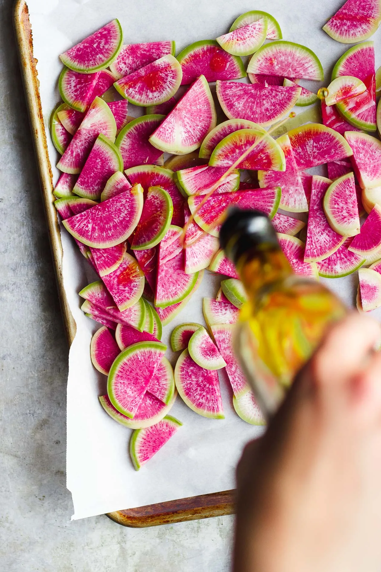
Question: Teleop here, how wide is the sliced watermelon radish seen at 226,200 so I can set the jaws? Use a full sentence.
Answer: Side to side, the width of the sliced watermelon radish seen at 226,200 is about 0.035 meters.

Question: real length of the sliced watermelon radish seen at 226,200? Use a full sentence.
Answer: Physically, the sliced watermelon radish seen at 226,200 is about 0.072 meters in length.

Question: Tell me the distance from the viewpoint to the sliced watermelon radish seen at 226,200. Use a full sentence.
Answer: As far as I can tell, the sliced watermelon radish seen at 226,200 is 0.491 meters from the camera.

